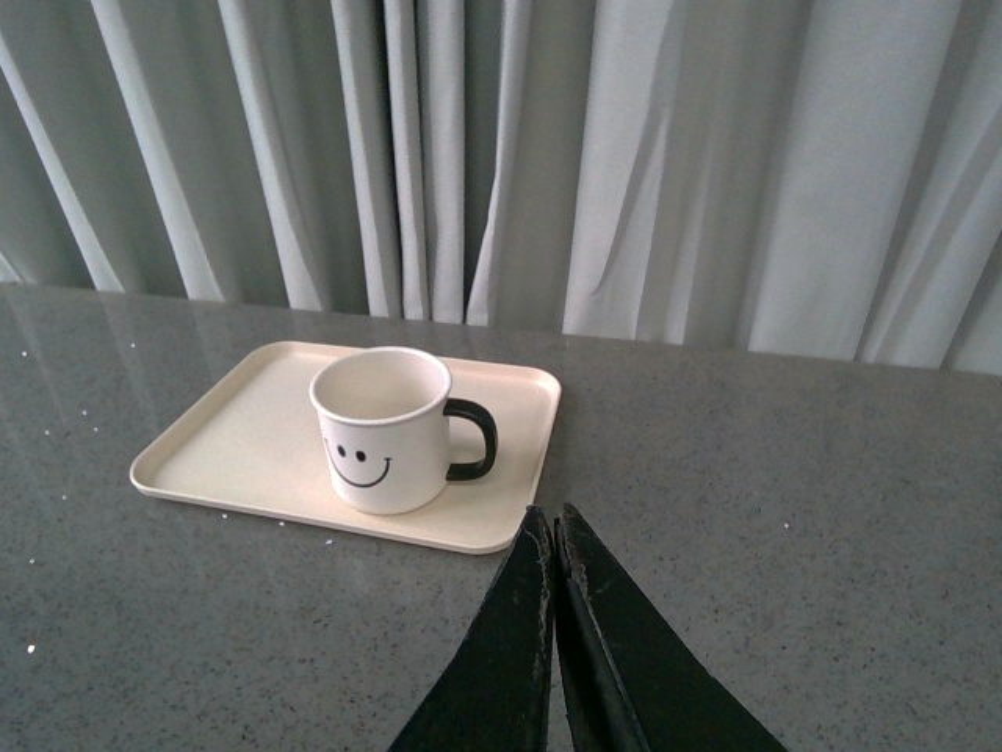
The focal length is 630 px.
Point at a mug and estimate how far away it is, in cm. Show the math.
Pixel: (384, 428)
Endpoints: (324, 446), (480, 406)
Size in pixels = sqrt((480 - 324)^2 + (446 - 406)^2) = 161 px
Physical size: about 10.5 cm
Depth = focal length * physical size / size in pixels = 630 * 10.5 / 161 = 41.1 cm
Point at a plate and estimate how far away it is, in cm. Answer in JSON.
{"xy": [237, 441], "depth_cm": 50.8}
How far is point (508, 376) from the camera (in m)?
0.583
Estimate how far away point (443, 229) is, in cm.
62.4
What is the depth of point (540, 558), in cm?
8.4
